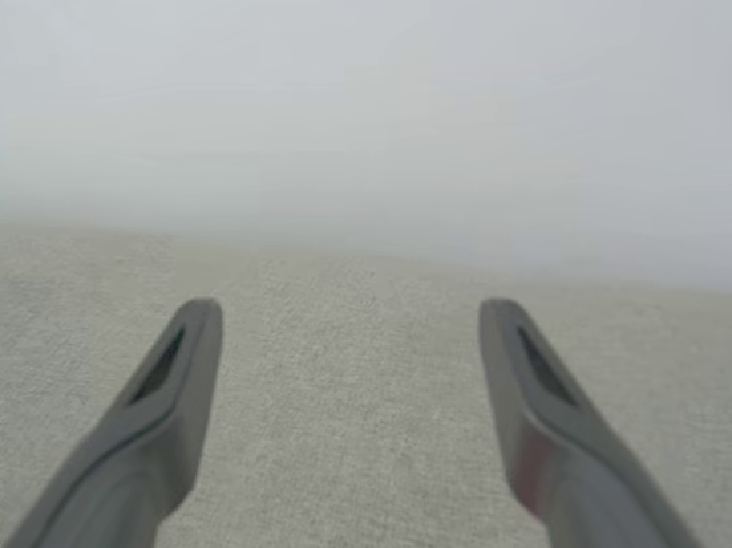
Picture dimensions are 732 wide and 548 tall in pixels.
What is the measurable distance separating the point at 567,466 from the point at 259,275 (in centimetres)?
38.5

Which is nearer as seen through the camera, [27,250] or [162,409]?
[162,409]

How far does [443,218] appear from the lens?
621mm

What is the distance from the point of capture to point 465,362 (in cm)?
35.7

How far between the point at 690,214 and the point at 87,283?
485mm

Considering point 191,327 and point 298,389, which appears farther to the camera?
point 298,389

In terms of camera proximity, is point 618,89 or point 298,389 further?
point 618,89

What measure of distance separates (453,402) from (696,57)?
0.348 meters

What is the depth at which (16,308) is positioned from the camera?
1.380 ft

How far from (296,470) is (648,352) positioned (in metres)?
0.206

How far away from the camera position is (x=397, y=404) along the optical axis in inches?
12.98

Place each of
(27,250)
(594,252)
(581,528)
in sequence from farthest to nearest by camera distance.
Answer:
(594,252) → (27,250) → (581,528)

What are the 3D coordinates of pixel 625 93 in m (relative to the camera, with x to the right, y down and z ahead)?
(0.205, -0.143, 0.522)

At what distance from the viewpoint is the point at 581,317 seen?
0.394 meters

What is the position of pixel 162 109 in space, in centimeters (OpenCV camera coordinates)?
(-20.3, -16.5, 64.3)

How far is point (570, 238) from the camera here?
1.966ft

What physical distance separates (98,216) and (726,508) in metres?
0.677

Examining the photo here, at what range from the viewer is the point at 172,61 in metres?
0.612

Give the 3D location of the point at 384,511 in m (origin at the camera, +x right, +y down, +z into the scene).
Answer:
(0.008, 0.102, 0.277)

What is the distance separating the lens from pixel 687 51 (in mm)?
495

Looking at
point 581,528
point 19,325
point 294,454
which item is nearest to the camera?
point 581,528

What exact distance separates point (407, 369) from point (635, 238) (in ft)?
1.070

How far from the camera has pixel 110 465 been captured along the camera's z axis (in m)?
0.075
